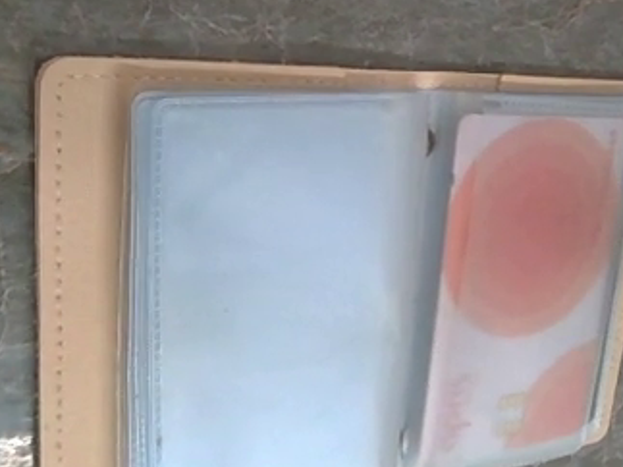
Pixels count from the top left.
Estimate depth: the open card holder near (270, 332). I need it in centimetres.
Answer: About 15.6 centimetres.
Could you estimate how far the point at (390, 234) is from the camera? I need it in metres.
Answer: About 0.163 metres.
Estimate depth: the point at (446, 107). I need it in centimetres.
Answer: About 16.1 centimetres.
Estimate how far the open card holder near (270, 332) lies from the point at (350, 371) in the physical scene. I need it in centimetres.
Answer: About 2.3 centimetres.
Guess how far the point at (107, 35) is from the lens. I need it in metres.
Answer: About 0.131 metres.
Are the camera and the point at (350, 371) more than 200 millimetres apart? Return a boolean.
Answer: False
